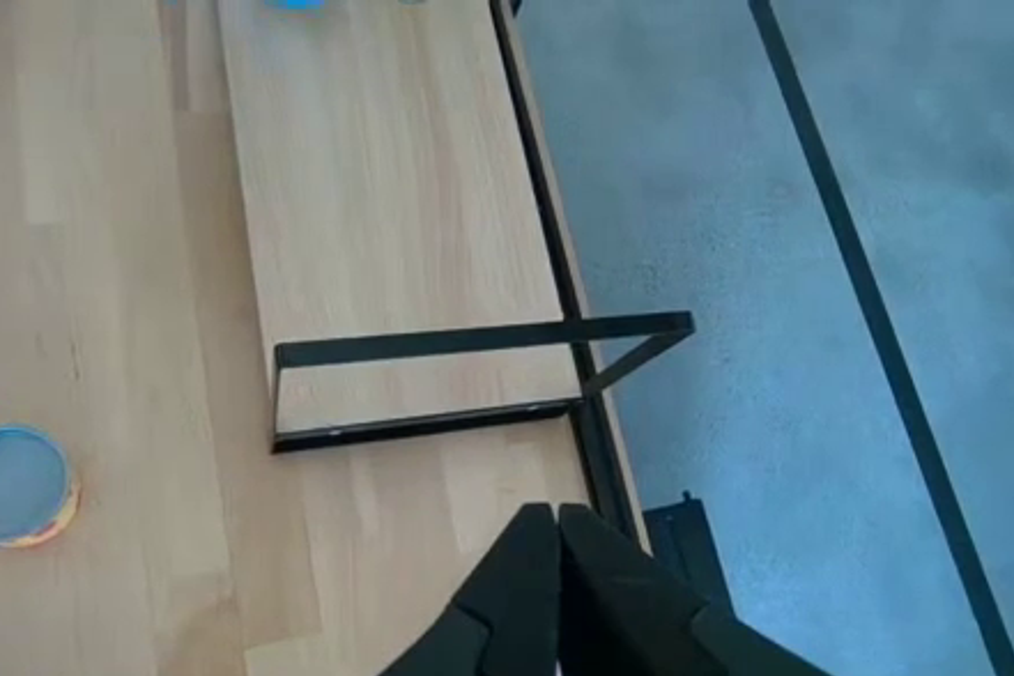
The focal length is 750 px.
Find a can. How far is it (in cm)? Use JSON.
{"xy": [8, 481], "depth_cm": 40.2}
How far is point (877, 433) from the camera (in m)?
1.686
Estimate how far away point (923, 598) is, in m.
1.595
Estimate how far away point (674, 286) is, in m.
1.653
